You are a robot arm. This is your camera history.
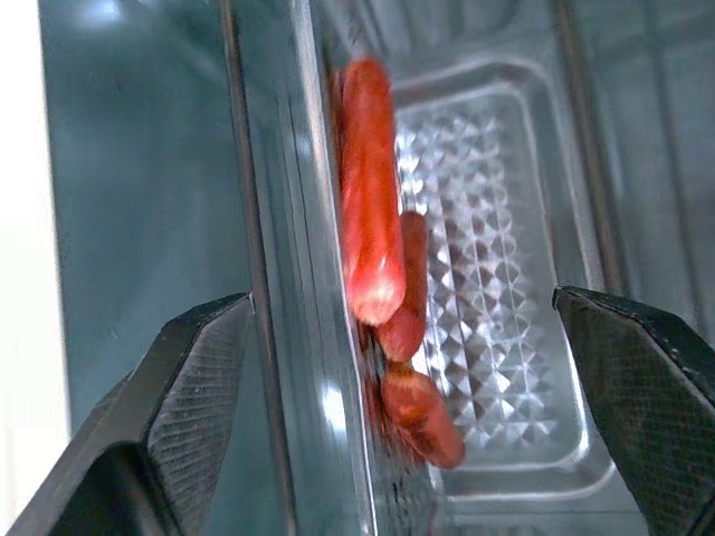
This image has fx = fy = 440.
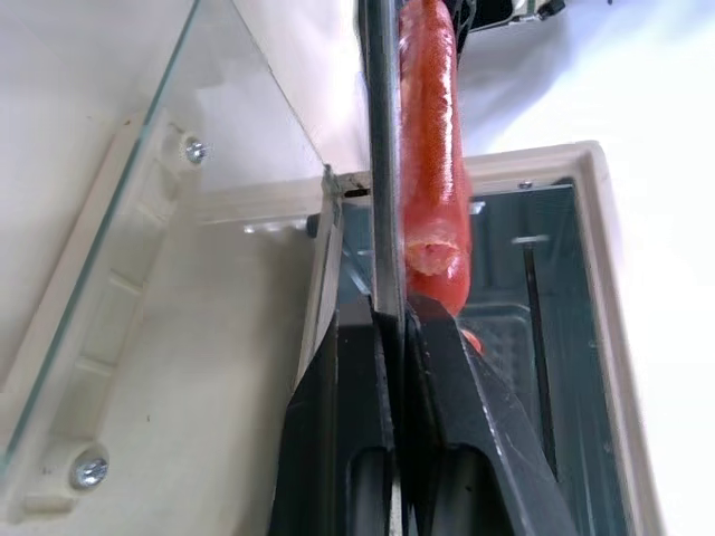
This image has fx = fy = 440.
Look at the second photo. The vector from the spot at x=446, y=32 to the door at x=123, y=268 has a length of 5.6 inches.
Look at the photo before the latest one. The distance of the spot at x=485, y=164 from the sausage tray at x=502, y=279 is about 3.0 inches.
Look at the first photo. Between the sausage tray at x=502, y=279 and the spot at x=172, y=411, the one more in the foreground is the spot at x=172, y=411.
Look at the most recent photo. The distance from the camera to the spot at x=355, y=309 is 3.0 inches.
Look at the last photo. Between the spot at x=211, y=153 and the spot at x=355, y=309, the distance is 7.3 inches.
